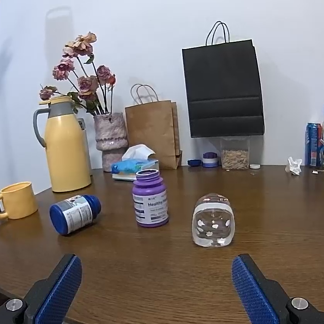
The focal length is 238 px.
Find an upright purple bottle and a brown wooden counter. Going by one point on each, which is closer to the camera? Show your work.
Upright purple bottle: at (149, 198), depth ≈ 41.7 cm
Brown wooden counter: at (295, 246), depth ≈ 31.6 cm
Comparison: 31.6 < 41.7
Closer to the camera: brown wooden counter
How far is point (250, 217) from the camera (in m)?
0.433
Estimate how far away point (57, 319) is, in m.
0.080
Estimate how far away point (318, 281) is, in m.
0.230
